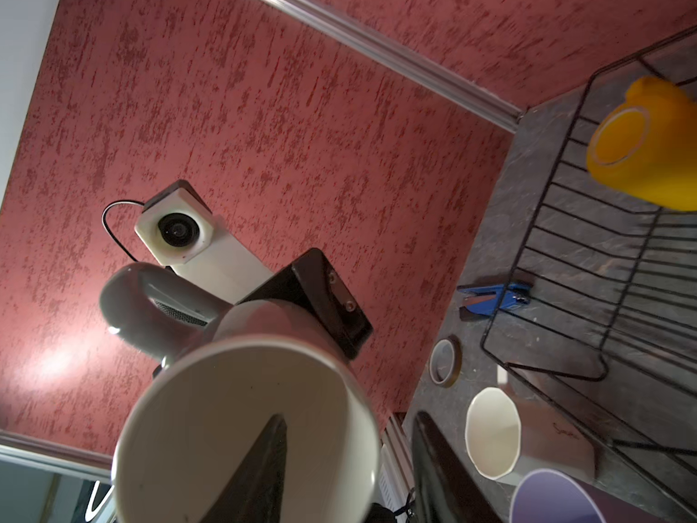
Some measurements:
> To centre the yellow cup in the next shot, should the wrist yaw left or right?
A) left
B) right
B)
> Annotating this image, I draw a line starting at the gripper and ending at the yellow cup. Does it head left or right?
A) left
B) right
B)
